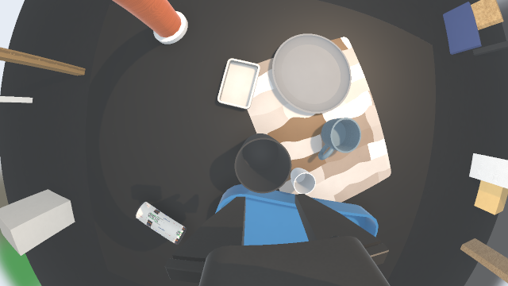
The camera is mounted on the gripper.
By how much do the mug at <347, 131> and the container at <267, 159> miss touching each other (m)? 0.083 m
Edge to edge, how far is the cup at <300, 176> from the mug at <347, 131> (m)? 0.036 m
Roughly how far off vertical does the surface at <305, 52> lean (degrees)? 90 degrees
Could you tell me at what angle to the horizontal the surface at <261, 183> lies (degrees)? 89 degrees
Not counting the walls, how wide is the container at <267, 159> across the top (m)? 0.083 m
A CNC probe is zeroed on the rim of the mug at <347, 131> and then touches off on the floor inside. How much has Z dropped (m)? 0.063 m
